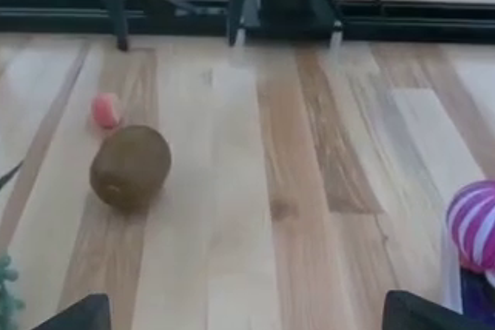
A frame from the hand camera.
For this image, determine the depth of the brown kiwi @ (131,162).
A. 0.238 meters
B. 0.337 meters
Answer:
B
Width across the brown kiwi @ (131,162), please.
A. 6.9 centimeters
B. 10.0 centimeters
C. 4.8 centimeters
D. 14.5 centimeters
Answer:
C
